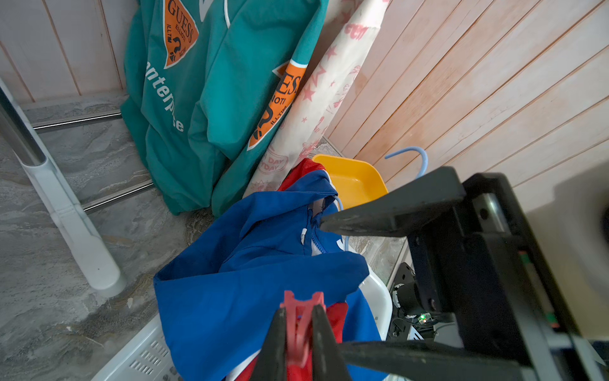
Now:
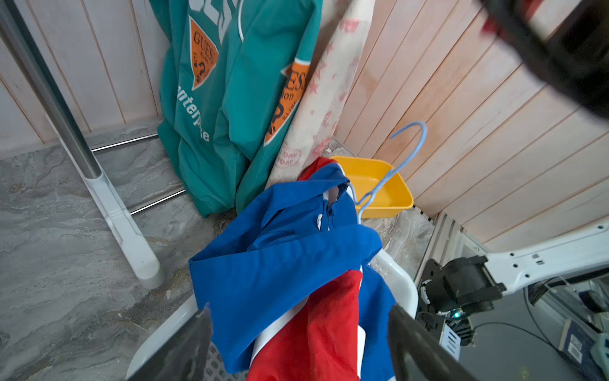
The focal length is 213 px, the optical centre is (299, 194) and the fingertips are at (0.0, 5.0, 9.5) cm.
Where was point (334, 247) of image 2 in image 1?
[321, 277]
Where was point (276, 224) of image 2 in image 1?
[255, 237]
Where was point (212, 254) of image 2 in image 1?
[181, 272]
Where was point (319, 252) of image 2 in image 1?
[303, 280]
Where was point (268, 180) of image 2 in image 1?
[250, 183]
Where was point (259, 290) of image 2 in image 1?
[234, 320]
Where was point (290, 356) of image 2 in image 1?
out of view
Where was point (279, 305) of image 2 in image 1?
[255, 340]
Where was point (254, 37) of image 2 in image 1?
[244, 25]
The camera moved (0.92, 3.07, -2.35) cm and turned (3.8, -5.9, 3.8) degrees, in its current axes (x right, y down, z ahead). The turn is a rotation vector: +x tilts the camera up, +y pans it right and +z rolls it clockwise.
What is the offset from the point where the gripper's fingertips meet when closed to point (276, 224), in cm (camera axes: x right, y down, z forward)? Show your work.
In image 1: (255, 237)
Lens distortion: small
Without the rotation = (255, 237) rotated by (-3.8, 5.9, -3.8) degrees = (280, 253)
Shift in y = 253 - 224 = 29 px
Pixels from centre = 253 - 194 = 59 px
Depth = (focal length * move down - pixels from centre * move ahead) / shift = (213 * 3.07 - 59 * (-2.35)) / 29 = (653.91 - (-138.65)) / 29 = 792.56 / 29 = 27.3 cm
Right of the camera ~ -3.0 cm
Down from the camera ~ 3.6 cm
From the fingertips = (right, down, depth) - fingertips = (-3.0, 3.6, 27.3) - (0.0, 5.0, 9.5) = (-3.0, -1.4, 17.8) cm
Between the fingers? no
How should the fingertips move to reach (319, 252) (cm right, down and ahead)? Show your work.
In image 1: (303, 280)
Lens distortion: small
Without the rotation = (303, 280) rotated by (-3.8, 5.9, -3.8) degrees = (332, 297)
Shift in y = 297 - 252 = 45 px
Pixels from centre = 297 - 194 = 103 px
Depth = (focal length * move down - pixels from centre * move ahead) / shift = (213 * 3.07 - 103 * (-2.35)) / 45 = (653.91 - (-242.05)) / 45 = 895.96 / 45 = 19.9 cm
Right of the camera ~ 1.9 cm
Down from the camera ~ 5.0 cm
From the fingertips = (right, down, depth) - fingertips = (1.9, 5.0, 19.9) - (0.0, 5.0, 9.5) = (1.9, 0.0, 10.4) cm
Between the fingers? no
